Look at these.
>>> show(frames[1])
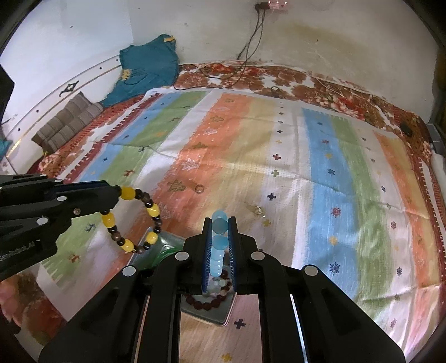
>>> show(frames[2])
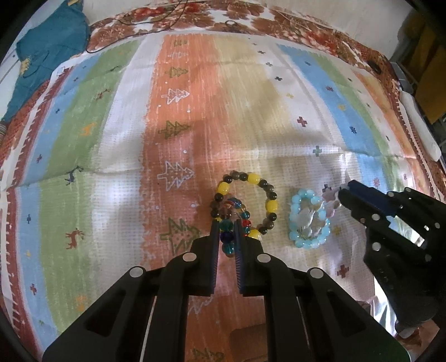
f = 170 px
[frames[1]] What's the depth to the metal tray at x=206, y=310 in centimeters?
19 centimeters
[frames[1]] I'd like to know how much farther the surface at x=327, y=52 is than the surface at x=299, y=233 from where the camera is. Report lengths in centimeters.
30 centimeters
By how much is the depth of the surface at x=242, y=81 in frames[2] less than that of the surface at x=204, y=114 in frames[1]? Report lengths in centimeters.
27 centimeters
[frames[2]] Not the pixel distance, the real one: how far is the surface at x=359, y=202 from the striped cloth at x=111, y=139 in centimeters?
29 centimeters
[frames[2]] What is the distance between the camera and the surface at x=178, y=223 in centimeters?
17 centimeters
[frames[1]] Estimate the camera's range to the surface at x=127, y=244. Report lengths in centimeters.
14 centimeters
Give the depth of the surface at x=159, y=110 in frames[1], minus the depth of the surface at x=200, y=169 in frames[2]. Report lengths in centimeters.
39 centimeters
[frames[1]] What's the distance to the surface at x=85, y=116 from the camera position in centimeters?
58 centimeters
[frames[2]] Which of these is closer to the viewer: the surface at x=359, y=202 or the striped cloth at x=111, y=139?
the surface at x=359, y=202
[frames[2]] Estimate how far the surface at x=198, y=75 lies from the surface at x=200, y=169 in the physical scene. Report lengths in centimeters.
18 centimeters
